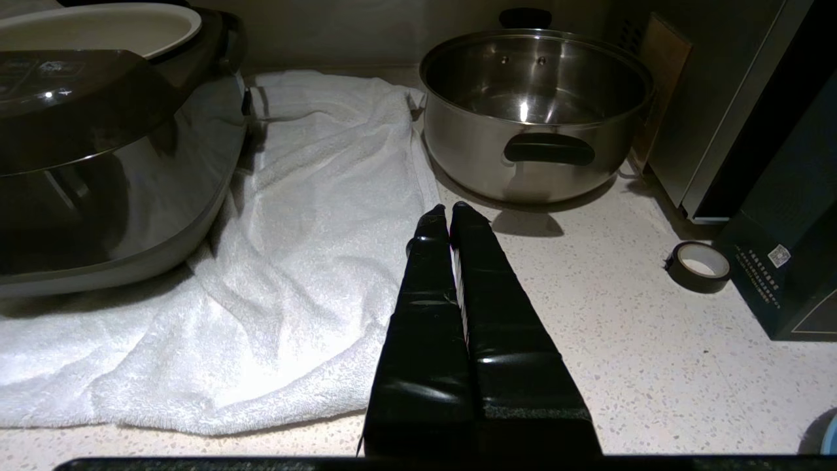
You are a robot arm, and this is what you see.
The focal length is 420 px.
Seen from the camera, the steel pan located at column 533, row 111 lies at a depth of 56.1cm.
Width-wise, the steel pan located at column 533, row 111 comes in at 21.8cm.
